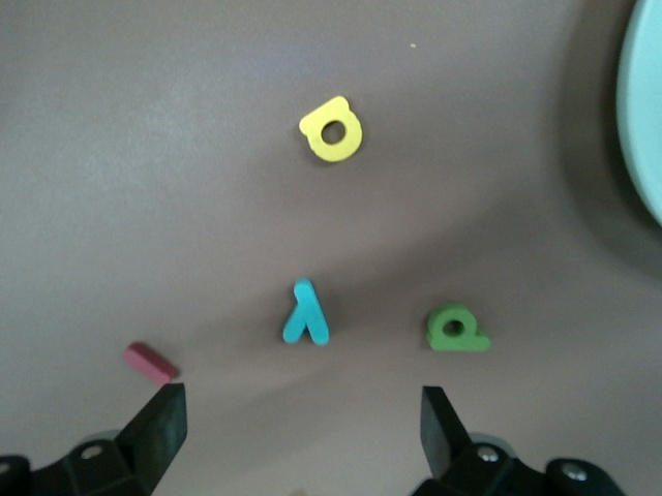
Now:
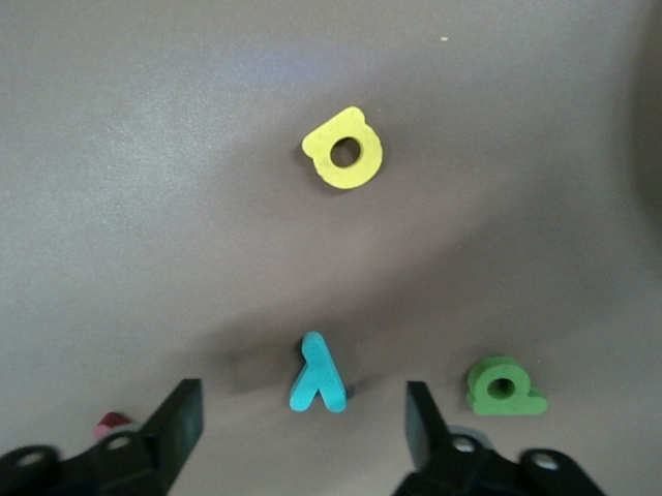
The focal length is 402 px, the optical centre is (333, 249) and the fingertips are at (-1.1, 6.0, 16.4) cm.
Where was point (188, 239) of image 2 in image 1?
[205, 199]
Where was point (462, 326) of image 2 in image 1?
[424, 277]
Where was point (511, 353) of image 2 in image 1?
[462, 300]
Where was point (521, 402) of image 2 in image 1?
[470, 340]
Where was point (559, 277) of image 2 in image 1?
[501, 239]
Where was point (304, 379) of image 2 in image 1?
[295, 316]
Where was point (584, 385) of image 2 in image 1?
[521, 329]
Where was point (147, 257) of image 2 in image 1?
[171, 213]
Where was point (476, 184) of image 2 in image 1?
[436, 162]
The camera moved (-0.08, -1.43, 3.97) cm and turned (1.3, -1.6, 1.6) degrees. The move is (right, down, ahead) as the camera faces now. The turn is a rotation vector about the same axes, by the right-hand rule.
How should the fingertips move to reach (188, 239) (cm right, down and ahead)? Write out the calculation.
In image 1: (205, 199)
Lens distortion: small
With the camera's turn undone = (205, 199) rotated by (-1.3, 1.6, -1.6) degrees = (216, 212)
Shift in x = 216 - 188 = 28 px
Pixels from centre = 216 - 333 = -117 px
Depth = (focal length · move right - pixels from centre · move ahead) / shift = (402 · (-0.08) - (-117) · 3.97) / 28 = (-32.16 - (-464.49)) / 28 = 432.33 / 28 = 15.4 cm
Right of the camera = (x - centre x) · depth / focal length = (188 - 333) · 15.4 / 402 = -5.6 cm
Down from the camera = (y - centre y) · depth / focal length = (239 - 249) · 15.4 / 402 = -0.4 cm
Offset = (right, down, depth) - fingertips = (-5.6, -0.4, 15.4) - (-1.1, 6.0, 16.4) = (-4.5, -6.4, -1.0) cm
Between the fingers? no
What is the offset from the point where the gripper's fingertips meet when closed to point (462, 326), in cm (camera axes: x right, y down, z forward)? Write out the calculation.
In image 1: (424, 277)
Lens distortion: small
With the camera's turn undone = (424, 277) rotated by (-1.3, 1.6, -1.6) degrees = (437, 284)
Shift in y = 284 - 326 = -42 px
Pixels from centre = 284 - 249 = 35 px
Depth = (focal length · move down - pixels from centre · move ahead) / shift = (402 · (-1.43) - 35 · 3.97) / (-42) = (-574.86 - 138.95) / (-42) = -713.81 / (-42) = 17.0 cm
Right of the camera = (x - centre x) · depth / focal length = (462 - 333) · 17.0 / 402 = 5.5 cm
Down from the camera = (y - centre y) · depth / focal length = (326 - 249) · 17.0 / 402 = 3.3 cm
Offset = (right, down, depth) - fingertips = (5.5, 3.3, 17.0) - (-1.1, 6.0, 16.4) = (6.6, -2.7, 0.6) cm
Between the fingers? no
